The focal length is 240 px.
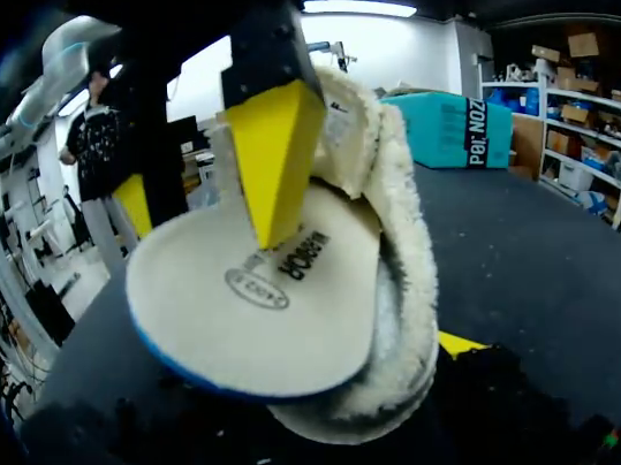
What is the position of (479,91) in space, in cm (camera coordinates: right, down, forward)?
(243.4, -218.9, 249.5)

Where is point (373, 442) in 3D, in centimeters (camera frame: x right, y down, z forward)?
(2.1, 7.9, 6.3)

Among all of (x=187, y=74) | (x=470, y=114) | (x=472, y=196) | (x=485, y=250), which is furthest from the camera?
(x=187, y=74)

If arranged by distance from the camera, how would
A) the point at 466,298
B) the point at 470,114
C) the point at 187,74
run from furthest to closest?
1. the point at 187,74
2. the point at 470,114
3. the point at 466,298

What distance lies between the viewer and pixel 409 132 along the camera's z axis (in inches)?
17.83

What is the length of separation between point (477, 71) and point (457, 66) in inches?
13.09

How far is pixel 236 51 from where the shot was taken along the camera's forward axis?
0.046m

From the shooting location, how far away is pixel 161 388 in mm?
91

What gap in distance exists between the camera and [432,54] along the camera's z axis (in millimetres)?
2649

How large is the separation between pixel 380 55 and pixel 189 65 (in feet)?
8.778

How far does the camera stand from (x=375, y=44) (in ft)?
8.586

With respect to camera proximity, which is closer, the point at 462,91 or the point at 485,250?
the point at 485,250

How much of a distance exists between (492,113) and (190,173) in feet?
10.804

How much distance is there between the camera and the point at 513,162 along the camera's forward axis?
149.0cm

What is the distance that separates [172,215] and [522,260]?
0.230 meters

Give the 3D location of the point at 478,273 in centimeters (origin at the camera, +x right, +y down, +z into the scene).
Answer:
(11.7, 2.8, 13.8)

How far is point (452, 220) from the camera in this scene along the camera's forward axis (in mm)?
212

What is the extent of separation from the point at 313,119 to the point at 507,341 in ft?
0.444

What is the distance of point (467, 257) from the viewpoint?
0.156 metres

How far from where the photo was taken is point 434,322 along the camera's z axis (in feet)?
0.203

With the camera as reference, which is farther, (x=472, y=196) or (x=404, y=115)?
(x=404, y=115)

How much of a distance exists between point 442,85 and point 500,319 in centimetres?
412.6

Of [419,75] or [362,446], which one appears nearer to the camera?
[362,446]
